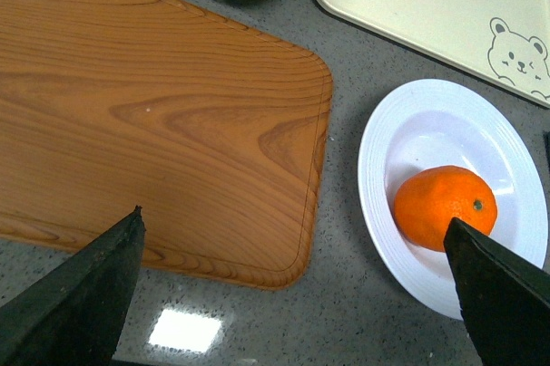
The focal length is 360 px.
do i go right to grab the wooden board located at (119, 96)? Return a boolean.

false

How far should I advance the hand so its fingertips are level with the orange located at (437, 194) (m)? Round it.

0.15 m

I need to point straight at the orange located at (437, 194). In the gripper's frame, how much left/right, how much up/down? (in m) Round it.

right 0.13 m and down 0.10 m

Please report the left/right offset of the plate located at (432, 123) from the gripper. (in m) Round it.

right 0.16 m

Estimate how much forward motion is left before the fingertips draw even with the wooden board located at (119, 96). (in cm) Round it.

18 cm

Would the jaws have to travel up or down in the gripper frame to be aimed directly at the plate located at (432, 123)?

down

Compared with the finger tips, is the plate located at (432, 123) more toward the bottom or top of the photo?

top

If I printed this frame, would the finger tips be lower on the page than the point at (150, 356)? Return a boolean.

false

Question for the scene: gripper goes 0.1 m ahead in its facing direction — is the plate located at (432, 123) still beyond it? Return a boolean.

true

